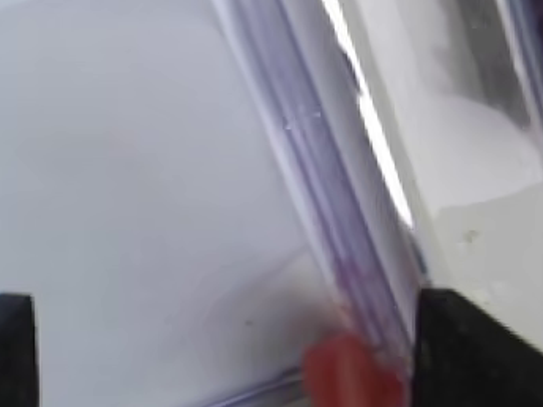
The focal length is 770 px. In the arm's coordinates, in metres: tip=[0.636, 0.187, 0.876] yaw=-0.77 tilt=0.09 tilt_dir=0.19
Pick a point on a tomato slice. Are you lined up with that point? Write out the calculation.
Tomato slice: pixel (354, 395)
Going straight down, the gripper lands at: (204, 168)
Offset right in the picture ≈ 0.034 m
Offset up in the picture ≈ -0.042 m
Picture right, in the arm's axes = (cos(yaw), sin(yaw)) = (cos(-0.77), sin(-0.77)) = (0.718, -0.696)
Picture up, in the arm's axes = (-sin(yaw), cos(yaw)) = (0.696, 0.718)
Move = offset right * picture right + offset up * picture up = 0.034 * (0.718, -0.696) + (-0.042) * (0.696, 0.718) = (-0.005, -0.054) m
New position = tip + move = (0.636, 0.187) + (-0.005, -0.054) = (0.631, 0.133) m
Length of the move = sqrt((-0.005)^2 + (-0.054)^2) = 0.054 m
Lined up (within 0.02 m)? 0.054 >= 0.02, so no
